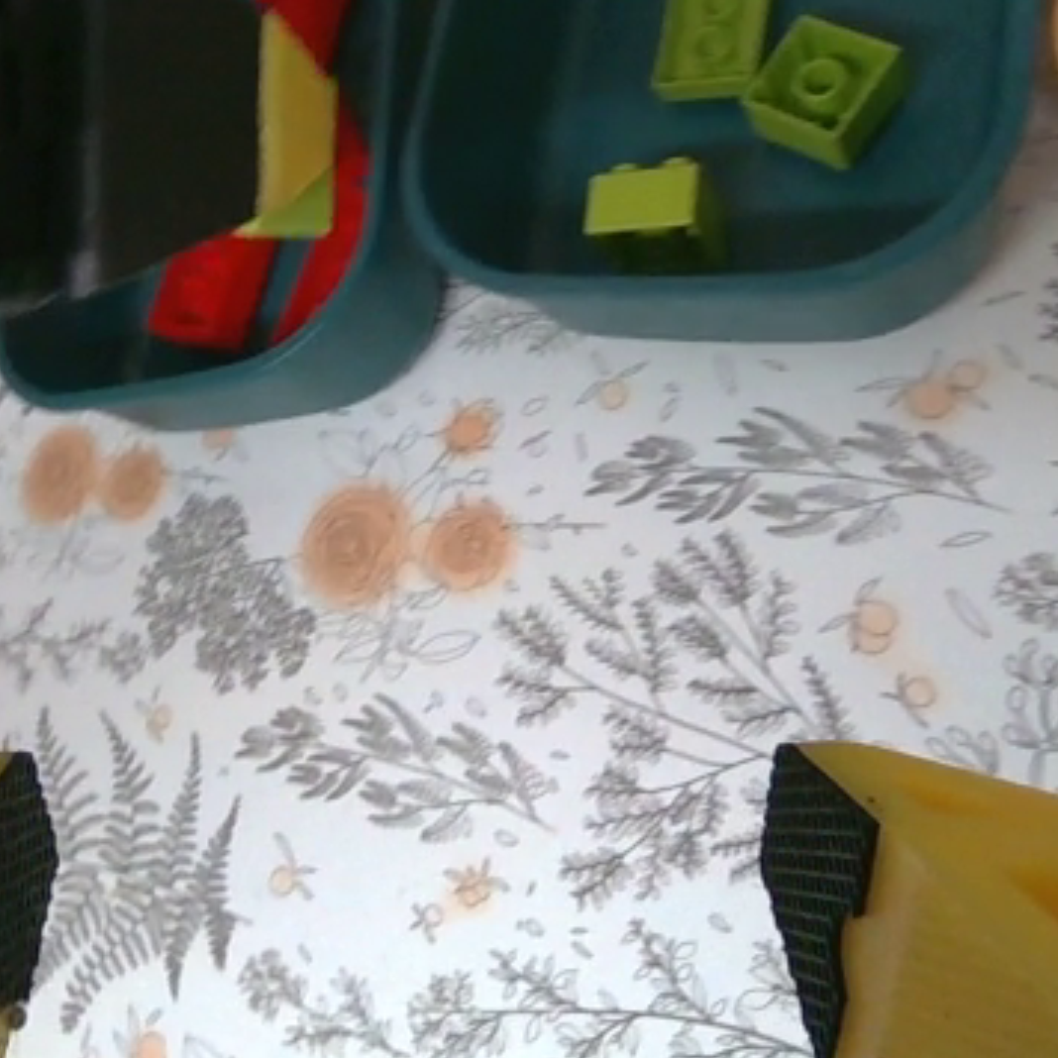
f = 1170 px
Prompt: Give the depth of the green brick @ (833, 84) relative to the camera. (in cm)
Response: 33.4cm.

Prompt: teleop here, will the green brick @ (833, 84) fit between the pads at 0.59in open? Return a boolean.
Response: False

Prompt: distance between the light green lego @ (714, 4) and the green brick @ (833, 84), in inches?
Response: 2.3in.

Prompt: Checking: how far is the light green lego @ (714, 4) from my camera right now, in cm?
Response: 37.3cm.

